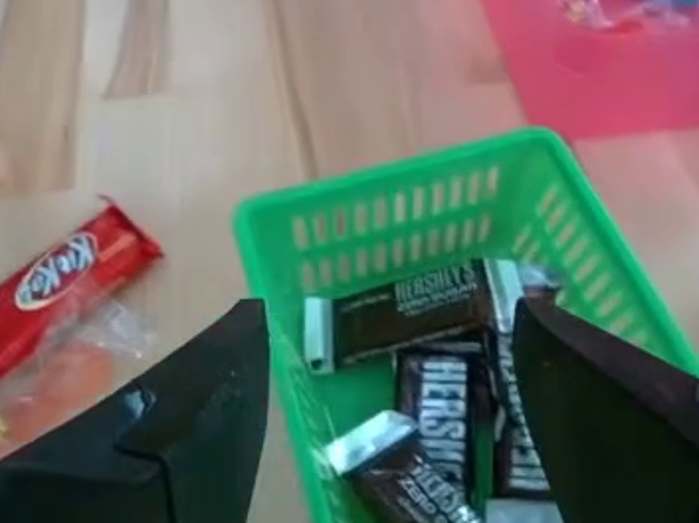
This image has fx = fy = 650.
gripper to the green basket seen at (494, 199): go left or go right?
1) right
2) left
1
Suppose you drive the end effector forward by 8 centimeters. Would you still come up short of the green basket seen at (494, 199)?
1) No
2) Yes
2
